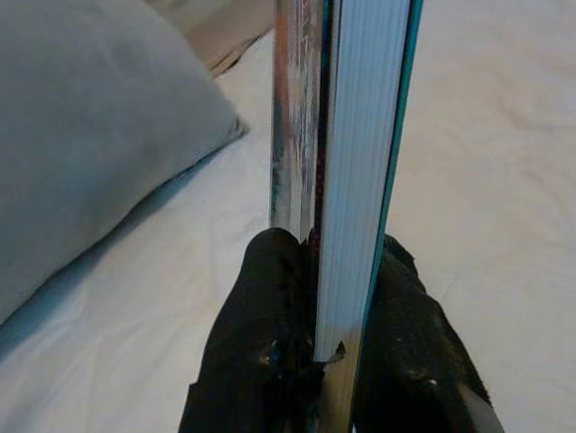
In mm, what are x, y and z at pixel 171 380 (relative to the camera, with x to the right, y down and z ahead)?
(-75, 106, 263)

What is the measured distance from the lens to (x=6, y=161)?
0.921 ft

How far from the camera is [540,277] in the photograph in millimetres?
259

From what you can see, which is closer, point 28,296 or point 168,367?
point 168,367

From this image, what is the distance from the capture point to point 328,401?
0.070 metres

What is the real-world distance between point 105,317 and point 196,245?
0.289ft

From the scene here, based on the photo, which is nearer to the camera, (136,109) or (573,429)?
(573,429)

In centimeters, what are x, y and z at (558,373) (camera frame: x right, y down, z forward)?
(14.6, 8.5, 22.0)

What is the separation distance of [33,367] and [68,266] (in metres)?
0.090

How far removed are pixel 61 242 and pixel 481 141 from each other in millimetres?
369

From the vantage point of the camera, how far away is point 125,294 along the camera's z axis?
32.2cm

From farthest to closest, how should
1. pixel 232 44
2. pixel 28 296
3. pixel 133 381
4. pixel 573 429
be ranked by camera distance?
pixel 232 44
pixel 28 296
pixel 133 381
pixel 573 429

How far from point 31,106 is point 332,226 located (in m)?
0.315

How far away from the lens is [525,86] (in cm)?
40.3

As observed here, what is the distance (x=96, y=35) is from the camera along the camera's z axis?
336 millimetres

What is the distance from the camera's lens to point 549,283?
0.838ft

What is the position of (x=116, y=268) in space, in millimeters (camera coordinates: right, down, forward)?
(-147, 44, 344)

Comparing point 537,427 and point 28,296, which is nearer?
point 537,427

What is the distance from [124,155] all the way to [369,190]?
32.4cm

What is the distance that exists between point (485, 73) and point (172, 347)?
1.351ft

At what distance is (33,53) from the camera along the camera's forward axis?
303mm

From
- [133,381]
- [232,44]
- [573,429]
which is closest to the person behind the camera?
[573,429]

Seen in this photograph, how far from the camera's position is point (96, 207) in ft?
1.099
